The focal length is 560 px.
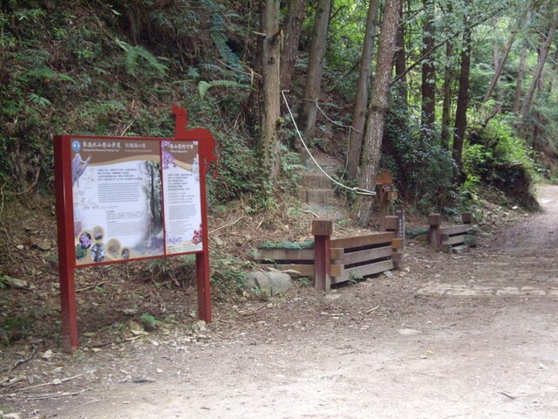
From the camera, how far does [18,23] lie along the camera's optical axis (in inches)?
349

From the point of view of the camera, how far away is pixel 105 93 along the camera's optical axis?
9422mm

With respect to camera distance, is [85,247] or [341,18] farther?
[341,18]

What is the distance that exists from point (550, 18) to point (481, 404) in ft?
66.3

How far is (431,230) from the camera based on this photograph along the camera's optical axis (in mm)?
12281

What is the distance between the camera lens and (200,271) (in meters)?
6.12

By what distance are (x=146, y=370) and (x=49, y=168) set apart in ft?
13.0

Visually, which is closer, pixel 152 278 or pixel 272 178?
pixel 152 278

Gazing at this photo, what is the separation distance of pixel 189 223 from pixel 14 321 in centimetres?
197

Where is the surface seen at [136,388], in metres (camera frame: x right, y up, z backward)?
(-1.09, -1.37, -4.29)

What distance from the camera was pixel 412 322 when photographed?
6.46m

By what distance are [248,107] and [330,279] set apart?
4.95 m

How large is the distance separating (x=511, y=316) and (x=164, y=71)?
25.5 feet

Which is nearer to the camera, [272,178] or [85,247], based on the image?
[85,247]

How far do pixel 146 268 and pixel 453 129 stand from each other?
1237cm

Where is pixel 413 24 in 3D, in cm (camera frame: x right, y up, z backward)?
(444, 610, -1842)

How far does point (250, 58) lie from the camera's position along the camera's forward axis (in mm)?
13805

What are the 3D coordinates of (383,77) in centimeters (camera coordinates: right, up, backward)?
(211, 267, -1132)

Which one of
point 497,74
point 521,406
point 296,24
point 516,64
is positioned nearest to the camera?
point 521,406

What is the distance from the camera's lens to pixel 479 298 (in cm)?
756

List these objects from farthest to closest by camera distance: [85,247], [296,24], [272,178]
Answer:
[296,24]
[272,178]
[85,247]

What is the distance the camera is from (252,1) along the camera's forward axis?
14266mm

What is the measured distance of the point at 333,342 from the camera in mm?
5629
